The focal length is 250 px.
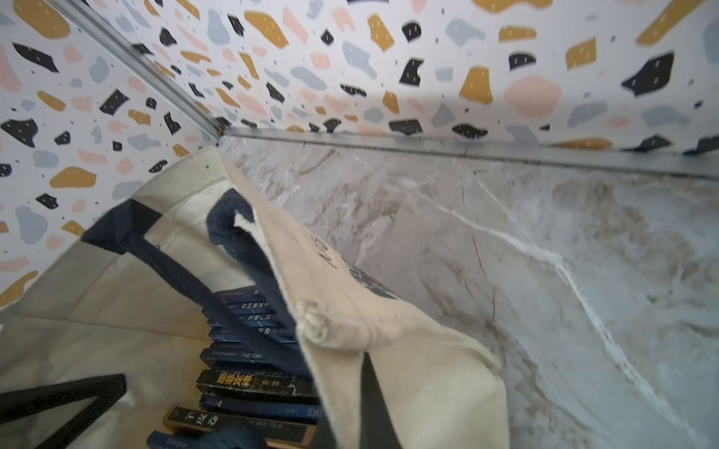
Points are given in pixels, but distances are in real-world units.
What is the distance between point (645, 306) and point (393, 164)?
31.6cm

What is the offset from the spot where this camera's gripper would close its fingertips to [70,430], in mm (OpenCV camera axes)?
(-178, 70, 62)

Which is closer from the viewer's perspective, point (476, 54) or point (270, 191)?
point (476, 54)

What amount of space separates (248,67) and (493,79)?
38.1 cm

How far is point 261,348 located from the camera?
203mm

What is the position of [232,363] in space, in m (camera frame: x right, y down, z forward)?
(-0.109, 0.117, 0.225)

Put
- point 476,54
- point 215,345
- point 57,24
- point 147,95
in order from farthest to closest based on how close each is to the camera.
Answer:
point 147,95, point 57,24, point 476,54, point 215,345

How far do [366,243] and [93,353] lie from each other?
0.286 metres

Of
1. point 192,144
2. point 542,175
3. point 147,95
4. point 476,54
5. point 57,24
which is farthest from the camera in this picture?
point 192,144

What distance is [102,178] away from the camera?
519 mm

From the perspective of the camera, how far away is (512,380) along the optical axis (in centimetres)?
25.4

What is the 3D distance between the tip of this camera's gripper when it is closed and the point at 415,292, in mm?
241

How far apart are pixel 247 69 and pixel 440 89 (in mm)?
329

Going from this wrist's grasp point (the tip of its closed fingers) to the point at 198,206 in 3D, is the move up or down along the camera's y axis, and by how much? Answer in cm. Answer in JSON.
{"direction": "up", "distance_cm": 6.2}

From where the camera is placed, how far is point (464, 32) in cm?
26.3

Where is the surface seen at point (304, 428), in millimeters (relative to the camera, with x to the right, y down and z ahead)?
(-33, 125, 164)

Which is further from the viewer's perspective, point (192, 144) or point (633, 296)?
point (192, 144)

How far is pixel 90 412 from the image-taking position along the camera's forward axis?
16.5 centimetres

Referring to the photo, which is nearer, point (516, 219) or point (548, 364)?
point (548, 364)

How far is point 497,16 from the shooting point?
24.0 centimetres

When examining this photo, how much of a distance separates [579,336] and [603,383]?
3.8cm

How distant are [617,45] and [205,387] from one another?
0.463 metres

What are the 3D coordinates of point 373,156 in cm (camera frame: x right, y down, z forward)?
(3.1, -10.5, 42.6)

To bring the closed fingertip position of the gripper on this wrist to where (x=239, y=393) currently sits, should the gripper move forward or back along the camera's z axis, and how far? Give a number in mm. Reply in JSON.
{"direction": "forward", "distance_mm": 108}

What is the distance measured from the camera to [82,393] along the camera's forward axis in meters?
0.161

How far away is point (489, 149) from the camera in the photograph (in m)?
0.360

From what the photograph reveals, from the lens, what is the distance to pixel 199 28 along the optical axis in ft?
1.289
